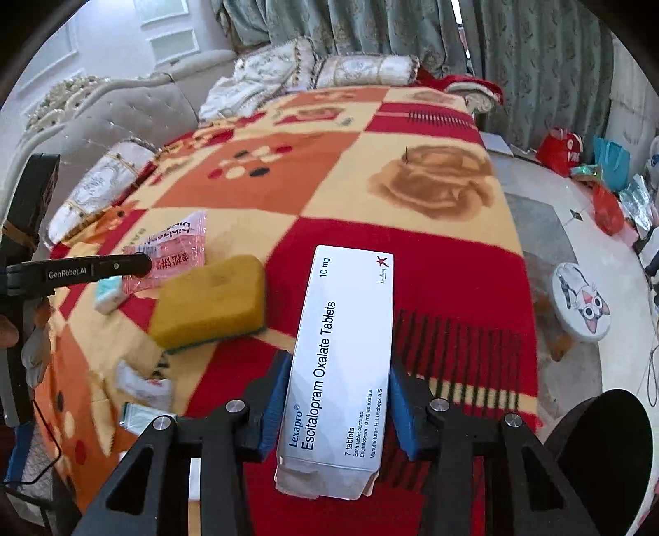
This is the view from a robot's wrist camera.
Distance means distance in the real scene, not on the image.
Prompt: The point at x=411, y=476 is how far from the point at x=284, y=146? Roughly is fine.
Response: 47 centimeters.

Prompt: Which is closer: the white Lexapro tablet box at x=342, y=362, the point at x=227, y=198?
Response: The white Lexapro tablet box at x=342, y=362.

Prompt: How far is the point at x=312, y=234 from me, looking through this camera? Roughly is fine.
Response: 23 centimeters.

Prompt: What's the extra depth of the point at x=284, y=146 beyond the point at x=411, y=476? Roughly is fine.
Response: 28 centimeters.

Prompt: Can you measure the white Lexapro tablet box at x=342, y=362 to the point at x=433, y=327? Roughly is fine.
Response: 9 centimeters.

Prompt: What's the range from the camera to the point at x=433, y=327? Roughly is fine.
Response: 16 centimeters.

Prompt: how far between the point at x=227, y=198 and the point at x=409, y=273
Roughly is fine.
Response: 26 centimeters.

